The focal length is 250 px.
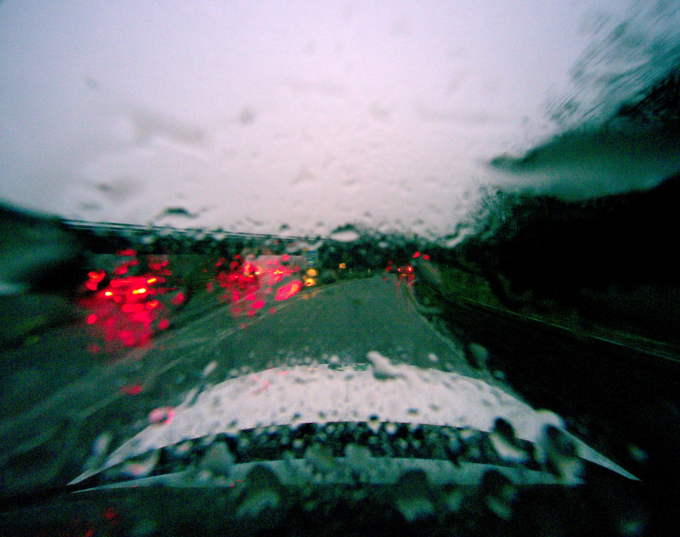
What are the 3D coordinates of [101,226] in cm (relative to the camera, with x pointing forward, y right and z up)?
(2813, -2687, 438)

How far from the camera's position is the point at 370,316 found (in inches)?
311

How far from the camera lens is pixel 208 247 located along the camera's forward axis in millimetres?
37740

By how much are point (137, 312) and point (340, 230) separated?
18.0 m

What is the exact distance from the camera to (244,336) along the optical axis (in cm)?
571

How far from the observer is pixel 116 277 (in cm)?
1158

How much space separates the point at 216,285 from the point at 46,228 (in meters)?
21.1

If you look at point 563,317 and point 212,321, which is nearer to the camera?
point 563,317

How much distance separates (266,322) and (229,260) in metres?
42.5

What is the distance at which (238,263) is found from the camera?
2048 inches

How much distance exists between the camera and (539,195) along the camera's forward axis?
1362cm

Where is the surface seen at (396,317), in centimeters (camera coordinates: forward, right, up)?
(779, 158, -153)

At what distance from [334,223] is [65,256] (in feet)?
145

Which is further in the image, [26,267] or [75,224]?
[26,267]

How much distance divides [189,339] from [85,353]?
1.77 metres

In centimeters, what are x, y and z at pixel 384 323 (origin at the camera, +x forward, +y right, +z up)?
(710, 112, -157)

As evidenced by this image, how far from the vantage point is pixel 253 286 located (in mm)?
21598

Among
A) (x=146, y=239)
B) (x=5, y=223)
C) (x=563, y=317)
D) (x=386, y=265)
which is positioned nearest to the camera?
(x=563, y=317)

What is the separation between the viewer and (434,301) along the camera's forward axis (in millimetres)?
10075

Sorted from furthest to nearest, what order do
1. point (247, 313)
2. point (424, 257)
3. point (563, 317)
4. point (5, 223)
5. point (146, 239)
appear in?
point (146, 239)
point (5, 223)
point (424, 257)
point (247, 313)
point (563, 317)

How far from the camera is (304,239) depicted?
41.3 m

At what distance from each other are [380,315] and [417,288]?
914 cm
